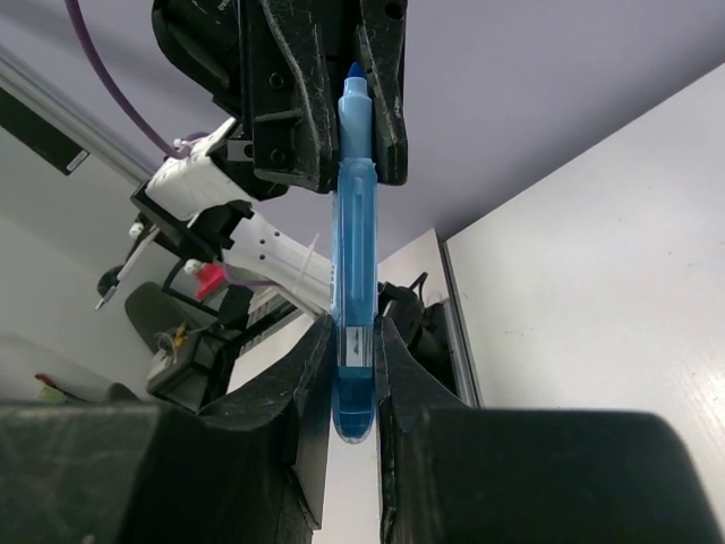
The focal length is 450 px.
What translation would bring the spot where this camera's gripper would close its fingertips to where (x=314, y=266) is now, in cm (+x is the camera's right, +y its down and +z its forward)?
(-6.7, -2.2, 41.1)

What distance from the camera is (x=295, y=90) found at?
181 millimetres

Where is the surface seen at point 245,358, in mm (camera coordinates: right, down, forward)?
(-304, 214, 1060)

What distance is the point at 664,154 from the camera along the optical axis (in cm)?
59.1

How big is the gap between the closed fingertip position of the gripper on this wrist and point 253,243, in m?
0.42

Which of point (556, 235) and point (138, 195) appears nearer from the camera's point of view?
point (138, 195)

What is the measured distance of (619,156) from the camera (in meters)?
0.64

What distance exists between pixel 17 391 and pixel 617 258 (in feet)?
9.86

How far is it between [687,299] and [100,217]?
2837 millimetres

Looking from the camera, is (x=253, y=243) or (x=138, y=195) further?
(x=253, y=243)

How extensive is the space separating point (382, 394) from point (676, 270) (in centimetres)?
51.9

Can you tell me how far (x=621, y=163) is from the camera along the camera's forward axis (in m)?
0.64

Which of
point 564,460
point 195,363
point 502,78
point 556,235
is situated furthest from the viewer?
point 195,363

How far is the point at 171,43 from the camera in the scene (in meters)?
0.25

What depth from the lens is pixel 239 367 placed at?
41.29 inches

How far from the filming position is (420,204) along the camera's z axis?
817 mm

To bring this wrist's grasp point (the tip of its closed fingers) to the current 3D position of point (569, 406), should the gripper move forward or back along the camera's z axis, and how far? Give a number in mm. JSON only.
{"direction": "forward", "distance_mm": 324}

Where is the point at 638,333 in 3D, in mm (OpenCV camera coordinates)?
(283, 69, 469)

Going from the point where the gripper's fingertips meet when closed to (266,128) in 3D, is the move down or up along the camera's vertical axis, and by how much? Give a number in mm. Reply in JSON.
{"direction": "up", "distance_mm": 76}

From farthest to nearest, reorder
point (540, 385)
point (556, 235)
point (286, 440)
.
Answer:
point (556, 235), point (540, 385), point (286, 440)

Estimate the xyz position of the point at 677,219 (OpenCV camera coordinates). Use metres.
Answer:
(0.361, -0.059, 0.520)

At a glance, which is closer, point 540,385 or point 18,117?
point 540,385

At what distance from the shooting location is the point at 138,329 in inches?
104.46

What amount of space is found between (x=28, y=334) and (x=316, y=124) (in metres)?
2.84

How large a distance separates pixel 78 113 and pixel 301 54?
71.7cm

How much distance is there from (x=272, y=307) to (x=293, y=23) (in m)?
1.04

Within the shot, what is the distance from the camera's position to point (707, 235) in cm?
48.3
